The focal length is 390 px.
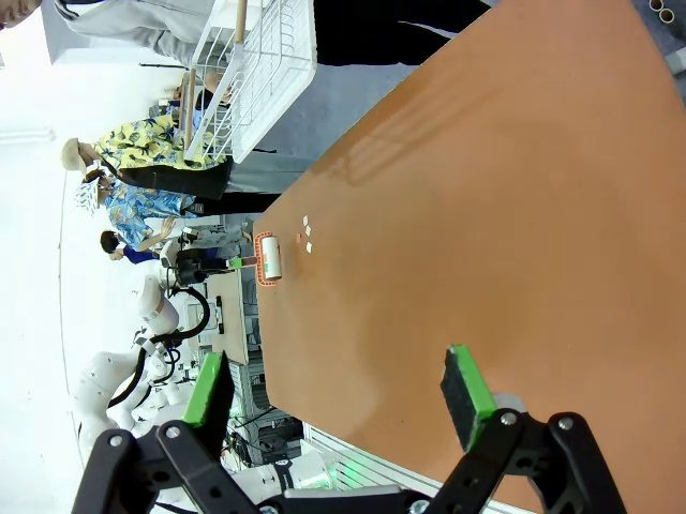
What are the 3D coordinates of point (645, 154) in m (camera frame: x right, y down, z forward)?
(0.265, -0.096, 0.257)

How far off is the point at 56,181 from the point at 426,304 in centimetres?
362.4

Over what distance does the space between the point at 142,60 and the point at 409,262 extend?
11.088ft

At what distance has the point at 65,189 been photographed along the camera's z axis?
2828 millimetres

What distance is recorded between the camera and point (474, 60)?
43.4 centimetres

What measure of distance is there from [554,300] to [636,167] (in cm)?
15.8

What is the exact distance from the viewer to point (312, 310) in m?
0.939

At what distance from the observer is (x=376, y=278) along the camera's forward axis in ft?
2.187

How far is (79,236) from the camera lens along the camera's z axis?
2.852m

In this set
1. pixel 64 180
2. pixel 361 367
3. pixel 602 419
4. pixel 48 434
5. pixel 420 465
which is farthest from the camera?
pixel 64 180

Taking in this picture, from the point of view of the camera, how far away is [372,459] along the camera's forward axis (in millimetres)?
684

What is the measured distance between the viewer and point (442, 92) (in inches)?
19.51

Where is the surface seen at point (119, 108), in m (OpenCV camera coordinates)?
(-2.055, -1.430, 2.943)

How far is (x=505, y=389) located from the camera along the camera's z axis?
41.3cm

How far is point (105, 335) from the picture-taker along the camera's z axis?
2860 millimetres

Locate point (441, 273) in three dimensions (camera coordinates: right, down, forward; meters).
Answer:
(0.133, 0.012, 0.518)

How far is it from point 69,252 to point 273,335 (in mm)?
2680

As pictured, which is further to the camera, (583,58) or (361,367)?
(361,367)

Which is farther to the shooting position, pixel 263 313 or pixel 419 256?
pixel 263 313

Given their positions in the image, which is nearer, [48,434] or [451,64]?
[451,64]

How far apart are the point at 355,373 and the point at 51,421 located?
331.7 centimetres

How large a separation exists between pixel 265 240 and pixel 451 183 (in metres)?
0.584

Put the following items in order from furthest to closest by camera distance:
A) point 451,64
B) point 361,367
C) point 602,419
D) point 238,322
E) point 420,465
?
point 238,322 > point 361,367 > point 420,465 > point 451,64 > point 602,419
